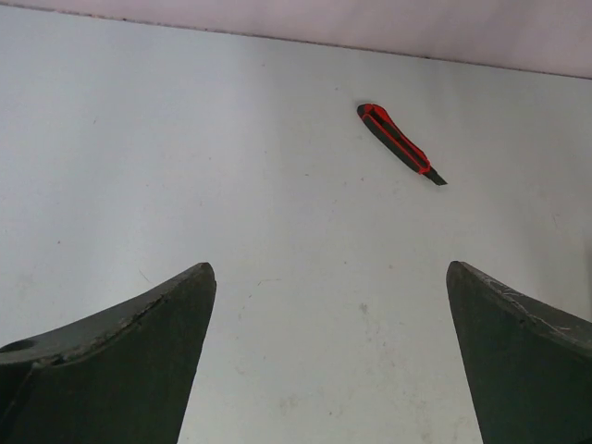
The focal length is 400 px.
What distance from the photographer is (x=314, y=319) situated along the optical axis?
0.497 meters

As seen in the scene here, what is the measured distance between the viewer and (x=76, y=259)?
478mm

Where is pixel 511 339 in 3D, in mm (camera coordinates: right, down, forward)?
(52, 28, 91)

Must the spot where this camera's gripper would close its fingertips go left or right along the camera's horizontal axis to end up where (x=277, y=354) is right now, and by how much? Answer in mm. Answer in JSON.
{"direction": "left", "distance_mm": 35}

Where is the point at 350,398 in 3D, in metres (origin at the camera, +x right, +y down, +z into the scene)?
(0.065, 0.211, 0.470)

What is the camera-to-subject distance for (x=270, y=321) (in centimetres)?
48.7

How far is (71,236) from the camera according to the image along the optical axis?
0.486 metres

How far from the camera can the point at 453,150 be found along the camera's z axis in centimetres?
63.4

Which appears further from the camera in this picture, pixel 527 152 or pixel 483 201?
pixel 527 152

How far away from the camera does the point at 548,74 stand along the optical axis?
759 mm

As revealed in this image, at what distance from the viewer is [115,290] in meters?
0.471

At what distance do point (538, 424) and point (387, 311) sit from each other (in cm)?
44.9

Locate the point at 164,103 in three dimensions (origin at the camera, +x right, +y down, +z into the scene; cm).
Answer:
(-18.1, -16.5, 57.0)

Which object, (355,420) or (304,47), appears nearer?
(355,420)

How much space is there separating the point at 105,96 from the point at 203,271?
0.508 m

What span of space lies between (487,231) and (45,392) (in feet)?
2.032

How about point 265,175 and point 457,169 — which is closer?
point 265,175

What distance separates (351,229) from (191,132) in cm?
25.6

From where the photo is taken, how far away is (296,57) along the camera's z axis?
25.33 inches

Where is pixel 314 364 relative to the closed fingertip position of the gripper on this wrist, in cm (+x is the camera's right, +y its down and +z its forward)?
(1.0, 15.4, 32.8)

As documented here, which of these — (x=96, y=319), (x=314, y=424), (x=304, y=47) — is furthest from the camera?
(x=304, y=47)

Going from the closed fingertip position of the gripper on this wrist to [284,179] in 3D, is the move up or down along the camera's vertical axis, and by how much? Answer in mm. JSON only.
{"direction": "up", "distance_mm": 77}

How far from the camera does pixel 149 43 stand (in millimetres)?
602

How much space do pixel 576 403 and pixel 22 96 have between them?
0.644m

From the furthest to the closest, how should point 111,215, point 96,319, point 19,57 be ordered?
point 19,57
point 111,215
point 96,319

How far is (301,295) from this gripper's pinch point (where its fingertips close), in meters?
0.364

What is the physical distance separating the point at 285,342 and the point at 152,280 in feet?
0.566
